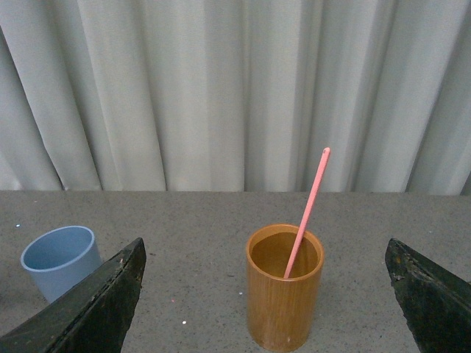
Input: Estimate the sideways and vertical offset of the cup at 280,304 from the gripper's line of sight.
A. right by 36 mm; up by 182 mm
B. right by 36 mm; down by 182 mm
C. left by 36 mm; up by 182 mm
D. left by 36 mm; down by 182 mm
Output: B.
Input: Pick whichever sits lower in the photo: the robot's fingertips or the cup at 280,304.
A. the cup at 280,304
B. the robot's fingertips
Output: A.
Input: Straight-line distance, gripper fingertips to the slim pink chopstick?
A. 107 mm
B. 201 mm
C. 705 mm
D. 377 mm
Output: B.
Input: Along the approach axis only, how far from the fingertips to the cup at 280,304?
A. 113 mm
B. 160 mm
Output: A.
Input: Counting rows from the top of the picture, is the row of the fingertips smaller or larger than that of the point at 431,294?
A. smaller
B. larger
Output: A.
